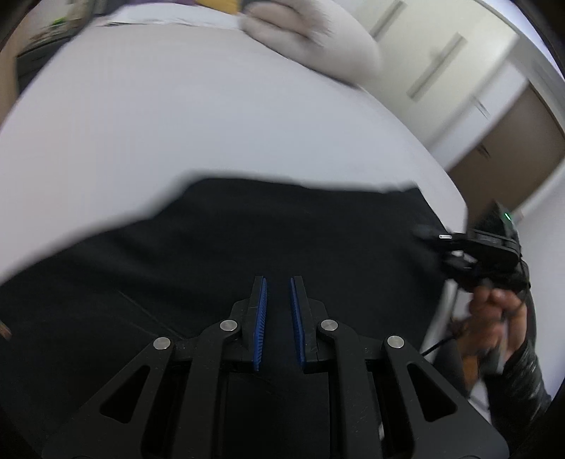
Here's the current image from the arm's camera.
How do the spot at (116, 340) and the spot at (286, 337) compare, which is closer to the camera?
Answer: spot at (116, 340)
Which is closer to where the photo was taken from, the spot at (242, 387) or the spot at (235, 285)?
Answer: spot at (242, 387)
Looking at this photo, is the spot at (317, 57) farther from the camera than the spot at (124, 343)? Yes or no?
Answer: yes
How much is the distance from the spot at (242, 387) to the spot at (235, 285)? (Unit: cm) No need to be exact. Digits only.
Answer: 6
